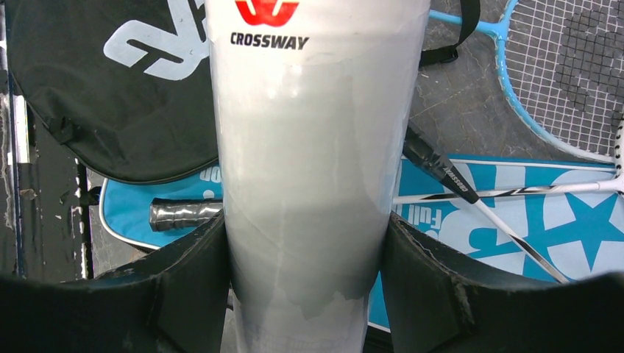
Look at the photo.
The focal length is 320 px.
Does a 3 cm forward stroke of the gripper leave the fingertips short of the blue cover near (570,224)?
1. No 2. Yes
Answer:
2
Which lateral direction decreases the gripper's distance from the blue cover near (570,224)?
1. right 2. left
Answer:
1
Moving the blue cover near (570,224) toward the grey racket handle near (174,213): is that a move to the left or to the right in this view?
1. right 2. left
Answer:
2
